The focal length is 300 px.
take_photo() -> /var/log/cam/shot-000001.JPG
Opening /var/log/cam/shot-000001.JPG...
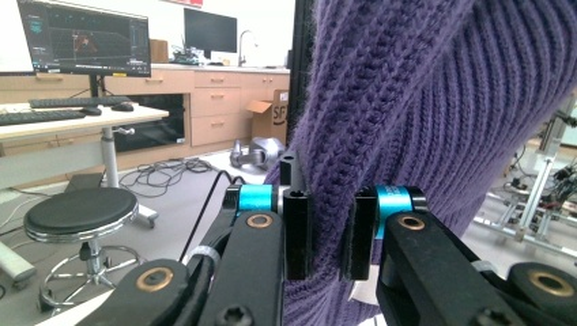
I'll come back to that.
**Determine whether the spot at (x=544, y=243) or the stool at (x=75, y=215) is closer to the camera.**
The stool at (x=75, y=215).

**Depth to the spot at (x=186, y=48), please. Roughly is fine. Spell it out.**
Ten feet.

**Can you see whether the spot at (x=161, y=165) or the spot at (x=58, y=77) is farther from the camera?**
The spot at (x=161, y=165).

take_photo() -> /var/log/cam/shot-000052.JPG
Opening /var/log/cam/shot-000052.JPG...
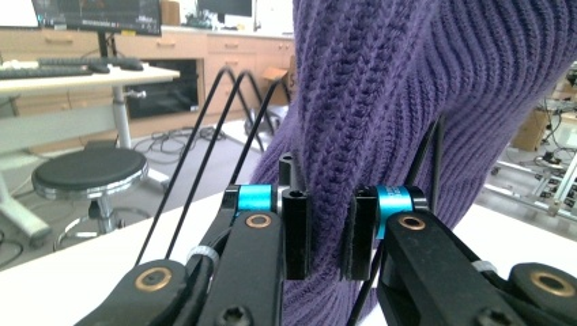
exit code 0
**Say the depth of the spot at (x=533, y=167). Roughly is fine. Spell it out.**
Seven feet.

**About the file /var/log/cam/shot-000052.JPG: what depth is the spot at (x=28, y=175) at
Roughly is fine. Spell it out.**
Six feet.

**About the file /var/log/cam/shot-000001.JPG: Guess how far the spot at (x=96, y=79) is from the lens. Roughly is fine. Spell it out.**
Five feet.

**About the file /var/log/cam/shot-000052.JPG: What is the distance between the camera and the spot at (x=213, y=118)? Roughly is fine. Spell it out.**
Nine feet.

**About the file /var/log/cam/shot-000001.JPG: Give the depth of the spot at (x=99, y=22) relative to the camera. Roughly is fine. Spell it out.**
Five feet.

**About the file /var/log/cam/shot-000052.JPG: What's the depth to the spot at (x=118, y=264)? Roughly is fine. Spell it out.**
One foot.

